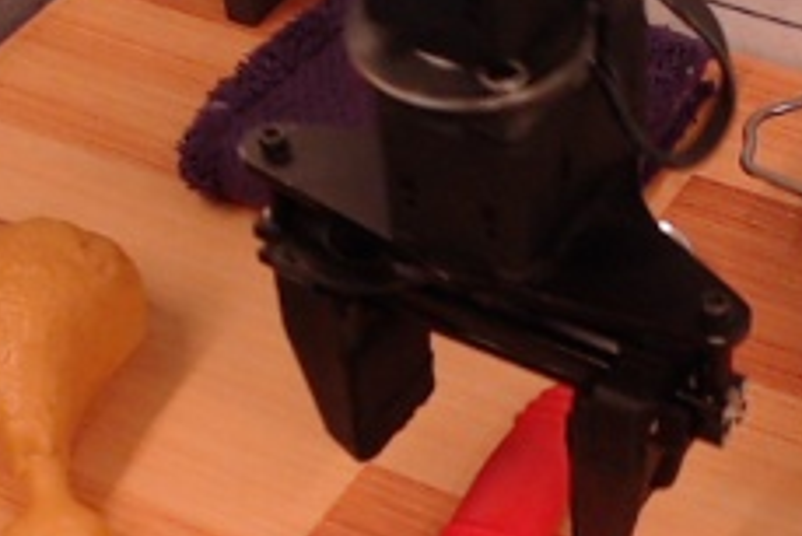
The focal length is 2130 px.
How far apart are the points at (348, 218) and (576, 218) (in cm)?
4.1
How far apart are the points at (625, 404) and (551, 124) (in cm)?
5.1
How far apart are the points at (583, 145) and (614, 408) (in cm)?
4.6
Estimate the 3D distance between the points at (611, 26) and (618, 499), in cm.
8.8
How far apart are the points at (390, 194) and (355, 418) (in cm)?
6.6
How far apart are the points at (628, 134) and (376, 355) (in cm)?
7.1
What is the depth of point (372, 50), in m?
0.341
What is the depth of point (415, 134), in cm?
35.5
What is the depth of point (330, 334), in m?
0.403
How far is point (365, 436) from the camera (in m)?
0.427
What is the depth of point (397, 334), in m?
0.423
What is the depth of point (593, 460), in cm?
38.8
